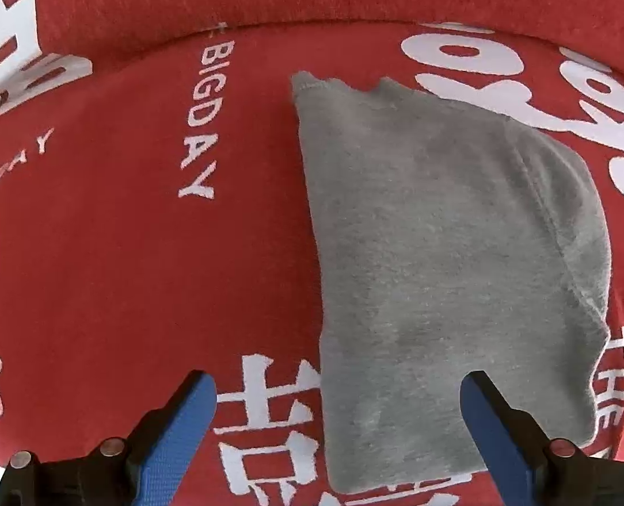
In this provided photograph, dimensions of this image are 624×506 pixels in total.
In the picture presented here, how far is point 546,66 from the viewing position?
298 mm

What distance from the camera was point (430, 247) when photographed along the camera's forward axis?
7.76 inches

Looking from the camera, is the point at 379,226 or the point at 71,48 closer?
the point at 379,226

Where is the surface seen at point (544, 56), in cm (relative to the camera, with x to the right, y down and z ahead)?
(26.4, -23.8, 30.2)

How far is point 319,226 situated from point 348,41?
0.222m

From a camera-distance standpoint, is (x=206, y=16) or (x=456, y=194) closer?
(x=456, y=194)

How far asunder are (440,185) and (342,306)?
0.319ft

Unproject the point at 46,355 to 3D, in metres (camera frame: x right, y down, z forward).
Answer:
(-0.258, 0.091, 0.262)

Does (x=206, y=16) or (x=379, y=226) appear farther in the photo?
(x=206, y=16)

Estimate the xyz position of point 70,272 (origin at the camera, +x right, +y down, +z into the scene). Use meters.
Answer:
(-0.225, 0.014, 0.275)

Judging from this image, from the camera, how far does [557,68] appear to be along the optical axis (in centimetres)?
29.8

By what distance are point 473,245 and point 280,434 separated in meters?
0.185

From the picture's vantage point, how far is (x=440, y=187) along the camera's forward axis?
0.685 feet

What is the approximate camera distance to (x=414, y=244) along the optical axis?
19.7 centimetres

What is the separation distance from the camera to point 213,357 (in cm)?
24.5

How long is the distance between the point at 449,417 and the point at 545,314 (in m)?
0.093

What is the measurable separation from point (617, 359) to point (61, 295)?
0.510 metres

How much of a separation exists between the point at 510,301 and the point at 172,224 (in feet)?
0.831

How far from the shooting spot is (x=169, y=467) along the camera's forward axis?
76 millimetres

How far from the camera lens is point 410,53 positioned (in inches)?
11.83

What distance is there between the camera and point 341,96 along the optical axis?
0.237 meters
